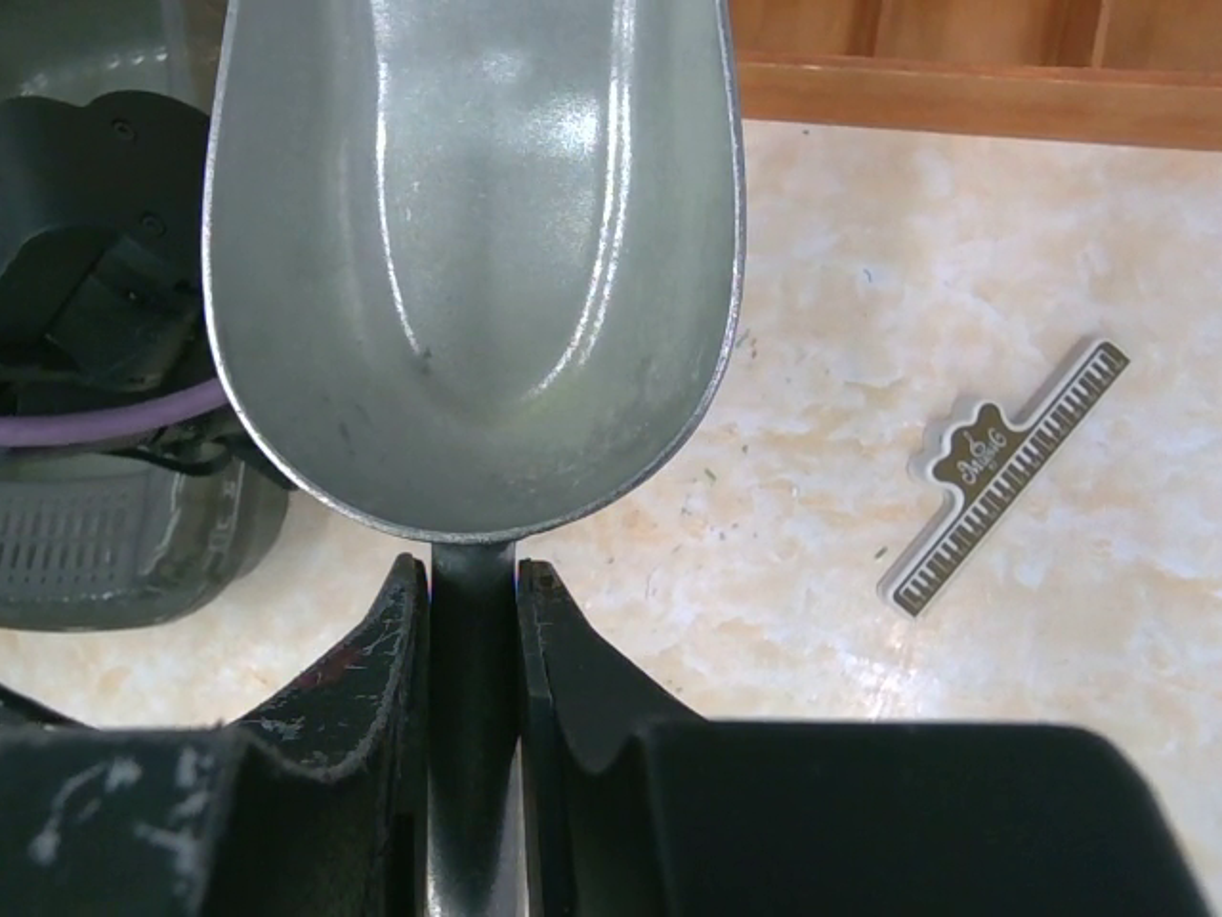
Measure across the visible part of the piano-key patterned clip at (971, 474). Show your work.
Real size ≈ 14.1 cm
Edges: (878, 588), (1080, 344)
Apparent size = √((1080 - 878)² + (588 - 344)²) = 317 px
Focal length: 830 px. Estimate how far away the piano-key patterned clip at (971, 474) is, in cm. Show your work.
Depth = focal length × real size / apparent size = 830 × 14.1 / 317 = 36.9 cm
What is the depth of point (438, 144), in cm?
15.3
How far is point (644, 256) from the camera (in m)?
0.149
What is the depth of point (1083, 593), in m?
0.356
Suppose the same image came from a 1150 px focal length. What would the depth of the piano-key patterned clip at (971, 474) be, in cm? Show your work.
Depth = focal length × real size / apparent size = 1150 × 14.1 / 317 = 51.2 cm
